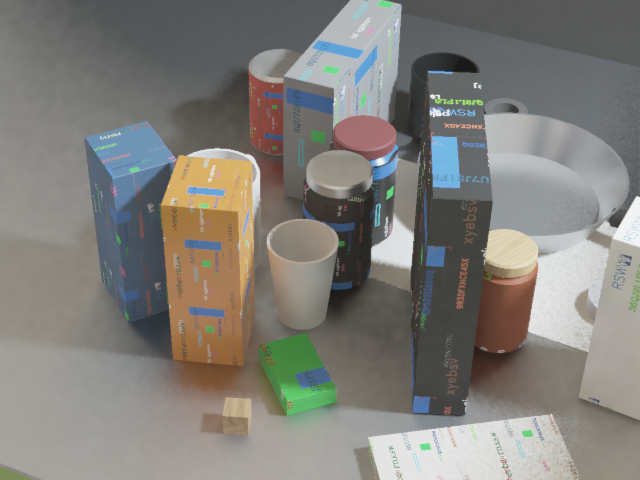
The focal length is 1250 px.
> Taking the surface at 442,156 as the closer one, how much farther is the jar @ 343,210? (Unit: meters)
0.18
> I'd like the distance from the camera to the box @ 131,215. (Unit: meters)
1.20
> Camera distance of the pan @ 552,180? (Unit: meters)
1.47
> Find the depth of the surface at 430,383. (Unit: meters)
1.16
